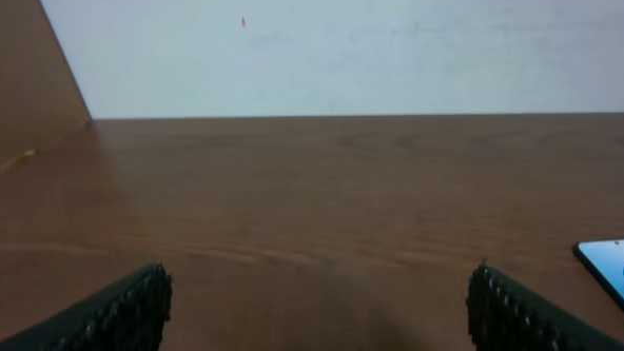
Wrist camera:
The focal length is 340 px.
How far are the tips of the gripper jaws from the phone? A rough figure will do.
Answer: about 327 mm
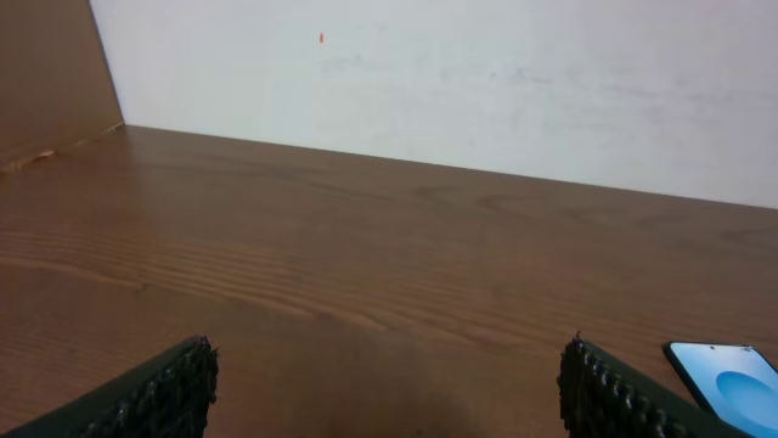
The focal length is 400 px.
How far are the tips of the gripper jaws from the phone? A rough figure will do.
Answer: about 336 mm
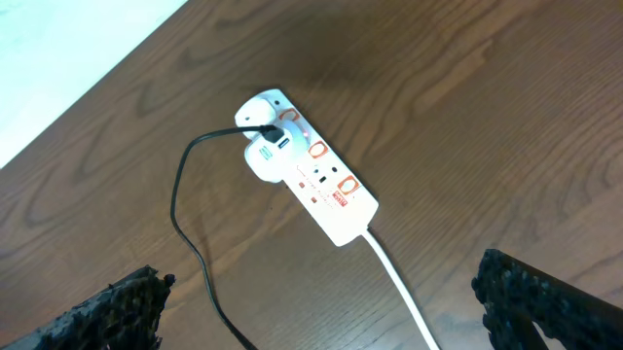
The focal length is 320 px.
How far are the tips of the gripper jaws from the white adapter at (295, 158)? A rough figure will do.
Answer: about 258 mm
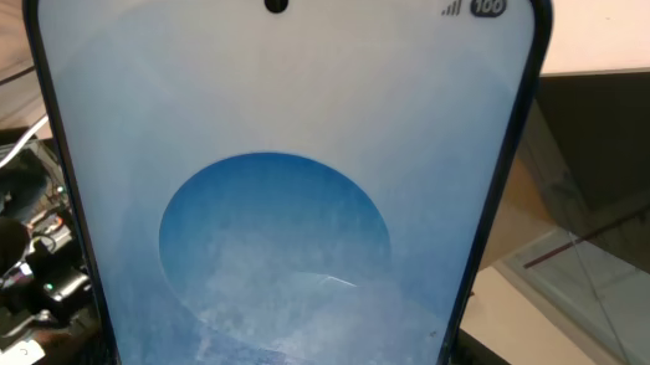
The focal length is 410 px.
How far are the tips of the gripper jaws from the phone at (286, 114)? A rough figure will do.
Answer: about 57 mm
